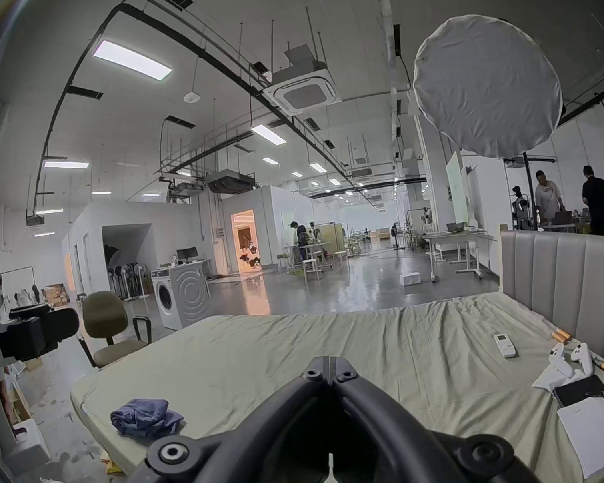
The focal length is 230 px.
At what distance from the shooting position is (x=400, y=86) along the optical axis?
491.7cm

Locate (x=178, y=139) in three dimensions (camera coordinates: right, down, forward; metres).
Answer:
(-4.360, -3.597, 6.794)

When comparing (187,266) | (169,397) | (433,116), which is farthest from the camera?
(187,266)

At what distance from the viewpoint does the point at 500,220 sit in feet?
7.197

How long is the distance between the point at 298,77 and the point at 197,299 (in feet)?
11.306

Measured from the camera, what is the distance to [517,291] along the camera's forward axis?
732mm

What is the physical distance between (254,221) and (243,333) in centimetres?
704.0

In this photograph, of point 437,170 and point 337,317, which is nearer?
point 337,317

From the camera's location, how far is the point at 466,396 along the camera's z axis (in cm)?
36.6

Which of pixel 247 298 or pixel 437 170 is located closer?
pixel 247 298

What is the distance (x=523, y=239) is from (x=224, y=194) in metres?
8.926

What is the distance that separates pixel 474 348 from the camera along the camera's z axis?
54.2 centimetres

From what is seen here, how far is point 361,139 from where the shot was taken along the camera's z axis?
309.89 inches

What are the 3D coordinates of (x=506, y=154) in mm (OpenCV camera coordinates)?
(1134, -541, 875)

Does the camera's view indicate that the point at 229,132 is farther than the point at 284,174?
No

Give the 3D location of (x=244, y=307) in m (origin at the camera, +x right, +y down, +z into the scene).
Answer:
(-0.988, 1.081, 3.642)

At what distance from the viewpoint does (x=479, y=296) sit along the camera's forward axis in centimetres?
95.7

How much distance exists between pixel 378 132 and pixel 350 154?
136.0 cm

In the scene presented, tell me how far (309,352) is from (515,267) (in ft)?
3.434

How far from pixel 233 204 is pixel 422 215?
6.629 meters

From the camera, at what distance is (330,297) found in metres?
3.432

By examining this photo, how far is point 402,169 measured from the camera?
7.106m

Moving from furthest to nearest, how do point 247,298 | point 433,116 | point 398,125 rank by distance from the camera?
1. point 398,125
2. point 247,298
3. point 433,116
